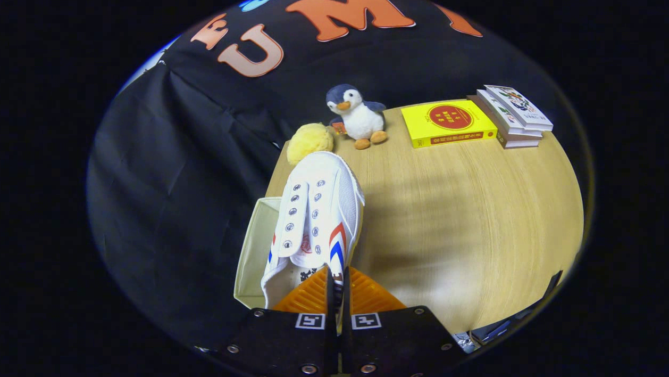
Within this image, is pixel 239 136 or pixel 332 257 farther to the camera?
pixel 239 136

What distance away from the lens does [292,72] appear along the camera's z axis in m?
0.56

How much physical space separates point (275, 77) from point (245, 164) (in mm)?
578

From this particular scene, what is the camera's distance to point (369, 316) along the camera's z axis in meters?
0.06

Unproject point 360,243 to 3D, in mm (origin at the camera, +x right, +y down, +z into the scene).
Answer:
(60, 143, 376)

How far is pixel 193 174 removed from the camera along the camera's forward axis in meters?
0.69

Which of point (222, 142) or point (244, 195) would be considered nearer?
point (222, 142)

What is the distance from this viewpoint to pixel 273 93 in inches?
26.98

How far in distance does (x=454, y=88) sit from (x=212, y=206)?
1.26 meters

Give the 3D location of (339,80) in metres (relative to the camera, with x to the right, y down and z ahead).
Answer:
(0.017, -0.494, 0.568)

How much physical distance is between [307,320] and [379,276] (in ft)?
1.02

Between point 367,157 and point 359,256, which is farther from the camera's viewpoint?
point 367,157

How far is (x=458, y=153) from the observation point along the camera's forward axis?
359mm

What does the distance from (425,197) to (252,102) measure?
3.065 ft

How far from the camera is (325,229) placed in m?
0.14

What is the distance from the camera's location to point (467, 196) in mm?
301

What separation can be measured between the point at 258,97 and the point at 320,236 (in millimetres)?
897

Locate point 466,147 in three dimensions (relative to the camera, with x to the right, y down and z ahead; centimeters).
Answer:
(34.4, -13.0, 35.3)

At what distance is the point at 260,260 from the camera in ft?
1.12

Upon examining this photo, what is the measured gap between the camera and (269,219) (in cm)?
37.9

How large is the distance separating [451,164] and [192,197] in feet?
3.45

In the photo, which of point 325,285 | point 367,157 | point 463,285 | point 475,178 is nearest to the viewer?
point 325,285

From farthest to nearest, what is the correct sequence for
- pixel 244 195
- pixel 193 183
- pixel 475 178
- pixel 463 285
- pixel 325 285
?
1. pixel 244 195
2. pixel 193 183
3. pixel 475 178
4. pixel 463 285
5. pixel 325 285
